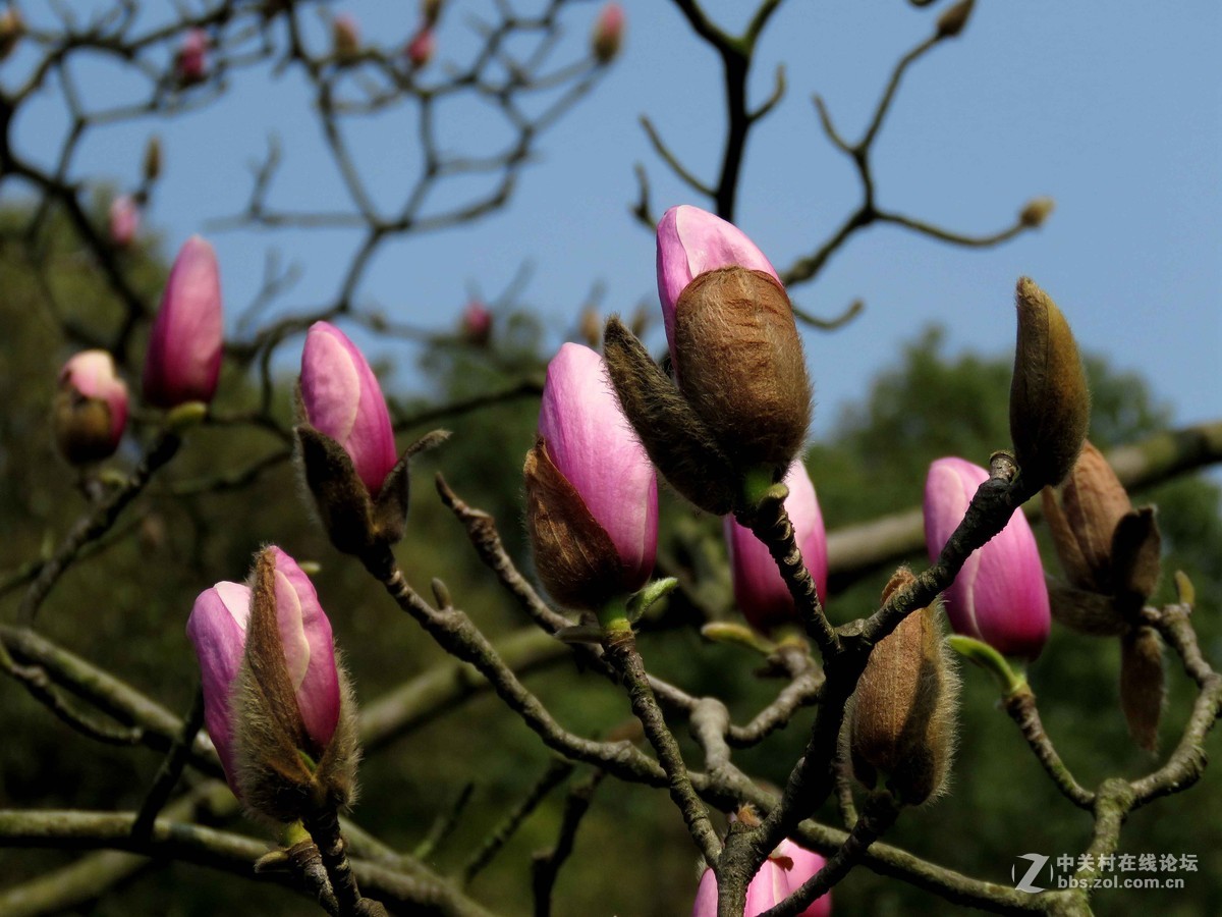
The real-world width of the pink magnolia bud at <588, 488> is close to 3 centimetres.
The real-world length of the brown fuzzy bract at <285, 723> comes to approximately 5 centimetres.
Looking through the camera, the brown fuzzy bract at <285, 723> is about 41 centimetres away.
Measured end to end, the pink magnolia bud at <588, 488> is approximately 6 centimetres.
